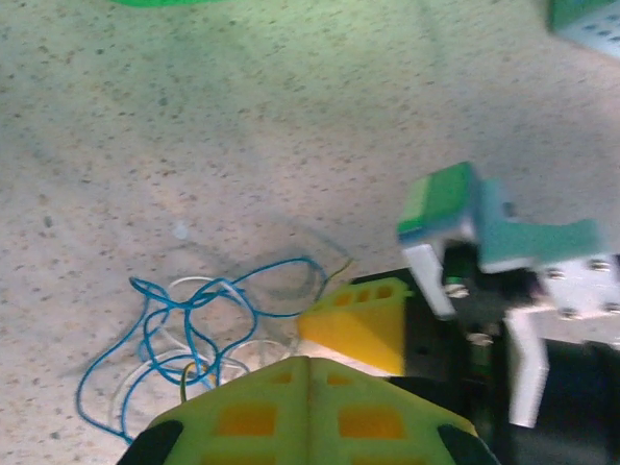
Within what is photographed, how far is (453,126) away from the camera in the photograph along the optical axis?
0.286m

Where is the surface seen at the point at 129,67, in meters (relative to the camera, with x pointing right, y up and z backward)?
(-0.096, 0.088, -0.212)

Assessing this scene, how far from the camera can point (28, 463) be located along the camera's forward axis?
0.192m

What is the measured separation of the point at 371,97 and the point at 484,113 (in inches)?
3.66

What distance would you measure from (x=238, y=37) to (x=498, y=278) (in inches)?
7.80

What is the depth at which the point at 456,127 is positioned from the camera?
287mm

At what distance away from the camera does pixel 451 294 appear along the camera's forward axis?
0.116 metres

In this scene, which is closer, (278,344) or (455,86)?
(278,344)

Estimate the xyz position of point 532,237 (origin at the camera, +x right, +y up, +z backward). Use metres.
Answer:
(0.059, -0.001, -0.108)

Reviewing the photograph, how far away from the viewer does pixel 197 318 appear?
0.221 meters

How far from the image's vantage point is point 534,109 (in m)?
0.313

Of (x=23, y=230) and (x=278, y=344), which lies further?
(x=278, y=344)

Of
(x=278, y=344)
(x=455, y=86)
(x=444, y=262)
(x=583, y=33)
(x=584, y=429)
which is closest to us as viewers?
(x=444, y=262)

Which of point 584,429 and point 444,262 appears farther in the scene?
point 584,429

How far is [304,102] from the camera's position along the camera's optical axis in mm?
247

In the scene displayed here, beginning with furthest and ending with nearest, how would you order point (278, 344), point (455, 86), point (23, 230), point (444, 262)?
point (455, 86)
point (278, 344)
point (23, 230)
point (444, 262)

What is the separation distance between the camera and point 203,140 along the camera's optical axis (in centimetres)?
22.5

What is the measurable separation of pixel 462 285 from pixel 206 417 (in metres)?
0.077

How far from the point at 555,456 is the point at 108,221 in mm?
216

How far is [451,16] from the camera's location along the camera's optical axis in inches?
11.32

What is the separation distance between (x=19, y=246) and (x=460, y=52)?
0.299m

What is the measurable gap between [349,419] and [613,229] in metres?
0.369

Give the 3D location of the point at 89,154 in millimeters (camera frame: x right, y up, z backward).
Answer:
(-113, 40, -204)
